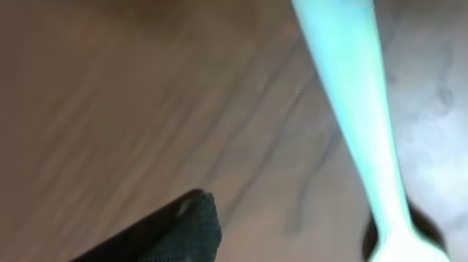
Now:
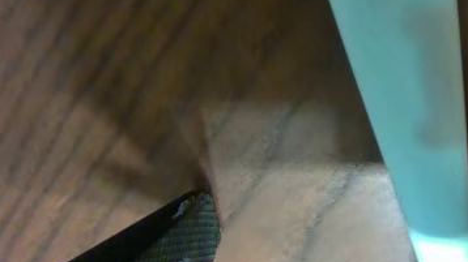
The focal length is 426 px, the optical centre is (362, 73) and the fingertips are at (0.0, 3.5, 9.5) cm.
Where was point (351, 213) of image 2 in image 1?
[330, 174]
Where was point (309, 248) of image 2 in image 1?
[302, 200]
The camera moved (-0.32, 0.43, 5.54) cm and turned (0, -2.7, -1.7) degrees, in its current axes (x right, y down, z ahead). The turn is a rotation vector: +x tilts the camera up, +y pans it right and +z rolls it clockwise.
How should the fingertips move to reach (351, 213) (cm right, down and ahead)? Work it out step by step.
In image 1: (330, 174)
Lens distortion: small
With the camera's turn undone = (330, 174) rotated by (0, 2.7, 1.7) degrees = (347, 173)
Parallax in y = 173 - 213 = -40 px
Pixels from centre = 173 - 73 = 100 px
Depth = (focal length * move down - pixels from centre * move ahead) / parallax = (426 * 0.43 - 100 * 5.54) / (-40) = (183.18 - 554) / (-40) = -370.82 / (-40) = 9.3 cm
Right of the camera = (x - centre x) * depth / focal length = (351 - 362) * 9.3 / 426 = -0.2 cm
Down from the camera = (y - centre y) * depth / focal length = (213 - 73) * 9.3 / 426 = 3.1 cm
Offset = (right, down, depth) - fingertips = (-0.2, 3.1, 9.3) - (0.0, 3.5, 9.5) = (-0.2, -0.4, -0.2) cm
Is that point where the fingertips would close? yes
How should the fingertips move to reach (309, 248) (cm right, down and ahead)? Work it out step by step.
In image 1: (302, 200)
Lens distortion: small
With the camera's turn undone = (302, 200) rotated by (0, 2.7, 1.7) degrees = (319, 198)
Parallax in y = 198 - 248 = -50 px
Pixels from centre = 198 - 73 = 125 px
Depth = (focal length * move down - pixels from centre * move ahead) / parallax = (426 * 0.43 - 125 * 5.54) / (-50) = (183.18 - 692.5) / (-50) = -509.32 / (-50) = 10.2 cm
Right of the camera = (x - centre x) * depth / focal length = (309 - 362) * 10.2 / 426 = -1.3 cm
Down from the camera = (y - centre y) * depth / focal length = (248 - 73) * 10.2 / 426 = 4.2 cm
Offset = (right, down, depth) - fingertips = (-1.3, 4.2, 10.2) - (0.0, 3.5, 9.5) = (-1.3, 0.7, 0.7) cm
Is that point where the fingertips would close? yes
